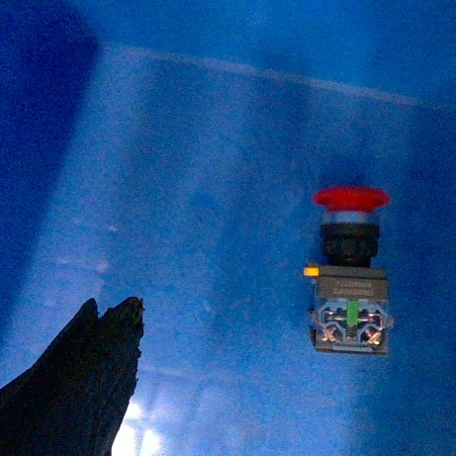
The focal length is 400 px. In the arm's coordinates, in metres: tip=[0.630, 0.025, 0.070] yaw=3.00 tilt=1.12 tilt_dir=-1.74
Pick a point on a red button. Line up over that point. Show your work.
Red button: pixel (340, 198)
Going straight down, the gripper lands at: (274, 406)
Offset right in the image ≈ 0.032 m
Offset up in the image ≈ 0.097 m
Image right, in the arm's axes = (cos(yaw), sin(yaw)) = (cos(3.00), sin(3.00)) = (-0.990, 0.141)
Image up, in the arm's axes = (-sin(yaw), cos(yaw)) = (-0.141, -0.990)
Move = offset right × image right + offset up × image up = 0.032 × (-0.990, 0.141) + 0.097 × (-0.141, -0.990) = (-0.045, -0.092) m
Target = tip + move = (0.630, 0.025) + (-0.045, -0.092) = (0.585, -0.067) m
Length of the move = √((-0.045)² + (-0.092)²) = 0.102 m
Lined up already (within 0.02 m)? 0.102 ≥ 0.02, so no
